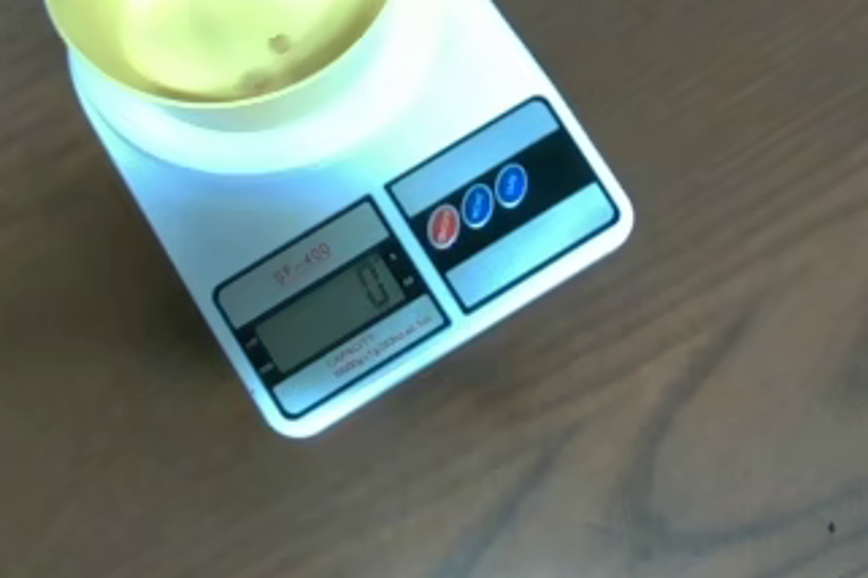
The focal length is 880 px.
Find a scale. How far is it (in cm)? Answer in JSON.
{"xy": [377, 214], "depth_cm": 31.5}
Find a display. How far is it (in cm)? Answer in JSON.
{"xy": [358, 295], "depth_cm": 31.3}
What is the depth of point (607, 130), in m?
0.34
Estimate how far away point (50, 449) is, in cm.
32.7
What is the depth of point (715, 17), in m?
0.34
